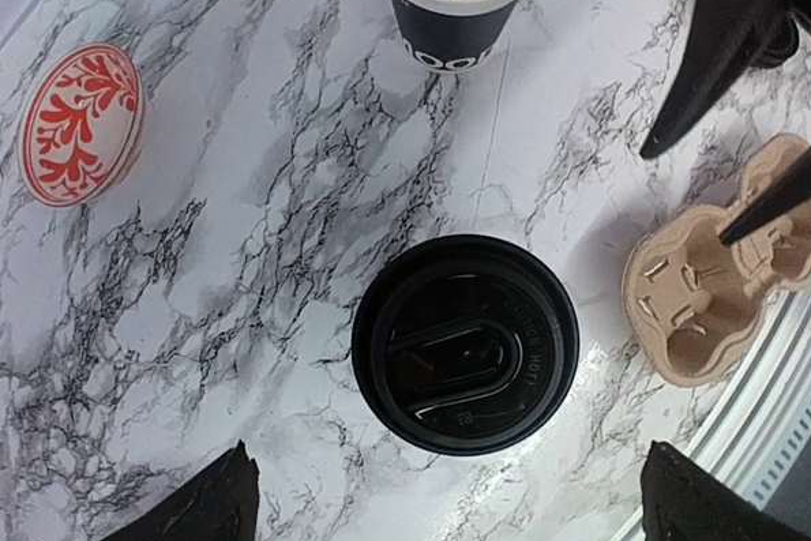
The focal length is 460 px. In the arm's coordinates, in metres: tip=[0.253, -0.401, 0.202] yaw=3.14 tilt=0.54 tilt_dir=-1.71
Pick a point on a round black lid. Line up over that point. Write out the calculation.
Round black lid: pixel (465, 339)
Going straight down, the gripper lands at: (434, 405)
Error right in the picture: about 0.012 m
Error up in the picture: about 0.024 m
Picture right, in the arm's axes = (cos(yaw), sin(yaw)) = (cos(3.14), sin(3.14)) = (-1.000, 0.002)
Picture up, in the arm's axes = (-sin(yaw), cos(yaw)) = (-0.002, -1.000)
Move = error right * picture right + error up * picture up = 0.012 * (-1.000, 0.002) + 0.024 * (-0.002, -1.000) = (-0.012, -0.024) m
Goal = tip + move = (0.253, -0.401) + (-0.012, -0.024) = (0.241, -0.425) m
Length of the move = sqrt((-0.012)^2 + (-0.024)^2) = 0.027 m
Lined up before the move (within 0.02 m)? 0.027 >= 0.02, so no
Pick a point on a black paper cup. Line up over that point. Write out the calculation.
Black paper cup: pixel (450, 33)
Going straight down, the gripper lands at: (434, 405)
Error right in the picture: about 0.015 m
Error up in the picture: about 0.178 m
Picture right, in the arm's axes = (cos(yaw), sin(yaw)) = (cos(3.14), sin(3.14)) = (-1.000, 0.002)
Picture up, in the arm's axes = (-sin(yaw), cos(yaw)) = (-0.002, -1.000)
Move = error right * picture right + error up * picture up = 0.015 * (-1.000, 0.002) + 0.178 * (-0.002, -1.000) = (-0.015, -0.178) m
Goal = tip + move = (0.253, -0.401) + (-0.015, -0.178) = (0.238, -0.579) m
Length of the move = sqrt((-0.015)^2 + (-0.178)^2) = 0.179 m
Lined up before the move (within 0.02 m)? 0.179 >= 0.02, so no
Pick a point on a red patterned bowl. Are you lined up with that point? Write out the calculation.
Red patterned bowl: pixel (79, 135)
Going straight down, the gripper lands at: (434, 405)
Error right in the picture: about -0.261 m
Error up in the picture: about 0.156 m
Picture right, in the arm's axes = (cos(yaw), sin(yaw)) = (cos(3.14), sin(3.14)) = (-1.000, 0.002)
Picture up, in the arm's axes = (-sin(yaw), cos(yaw)) = (-0.002, -1.000)
Move = error right * picture right + error up * picture up = -0.261 * (-1.000, 0.002) + 0.156 * (-0.002, -1.000) = (0.261, -0.157) m
Goal = tip + move = (0.253, -0.401) + (0.261, -0.157) = (0.514, -0.558) m
Length of the move = sqrt(0.261^2 + (-0.157)^2) = 0.305 m
Lined up (within 0.02 m)? 0.305 >= 0.02, so no
